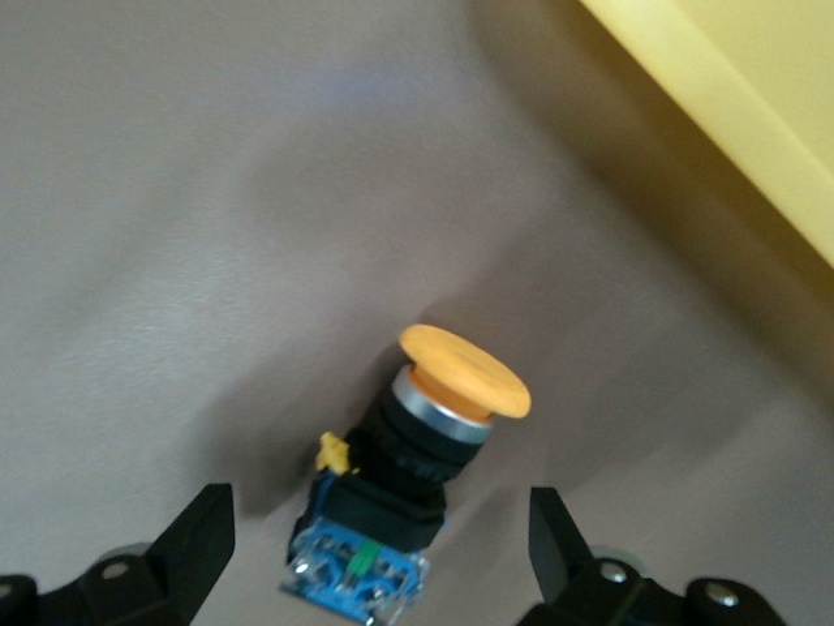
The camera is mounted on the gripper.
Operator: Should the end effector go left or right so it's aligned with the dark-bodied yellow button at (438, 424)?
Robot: right
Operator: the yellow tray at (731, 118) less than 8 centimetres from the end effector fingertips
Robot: nope
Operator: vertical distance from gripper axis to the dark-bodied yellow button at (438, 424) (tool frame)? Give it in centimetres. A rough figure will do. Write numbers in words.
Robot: up by four centimetres
